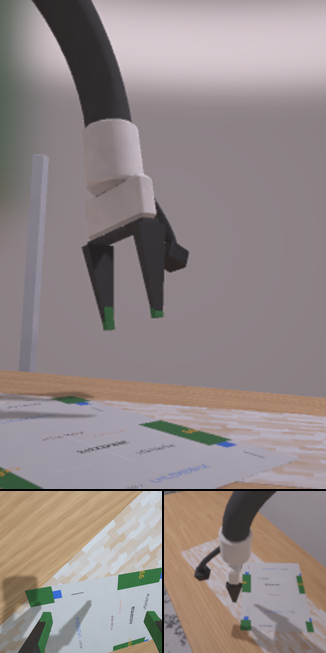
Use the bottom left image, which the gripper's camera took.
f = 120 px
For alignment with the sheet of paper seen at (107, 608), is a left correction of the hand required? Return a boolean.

false

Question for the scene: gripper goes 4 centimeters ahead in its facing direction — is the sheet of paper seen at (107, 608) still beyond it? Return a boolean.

true

